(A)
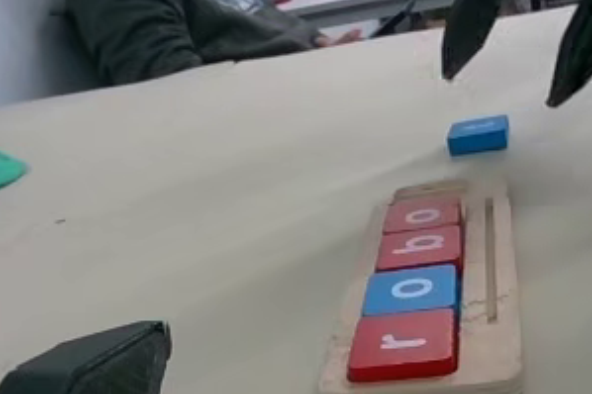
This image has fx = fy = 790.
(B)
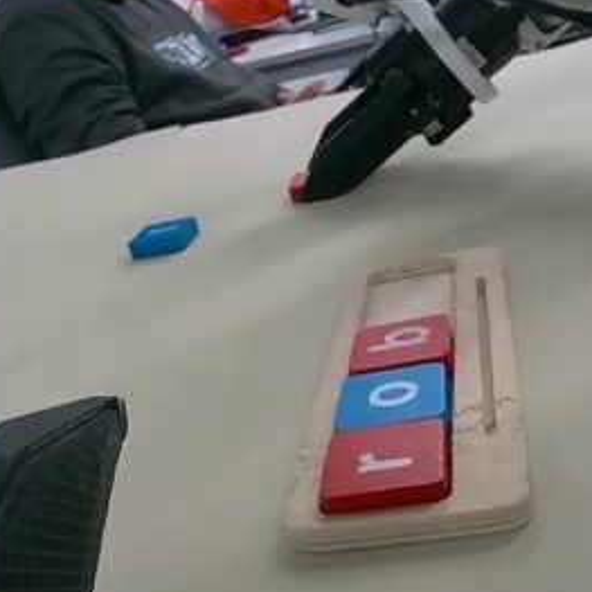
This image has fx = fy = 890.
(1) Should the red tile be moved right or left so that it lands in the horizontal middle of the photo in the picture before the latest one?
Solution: left
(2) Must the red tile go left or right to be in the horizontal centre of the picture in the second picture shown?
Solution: left
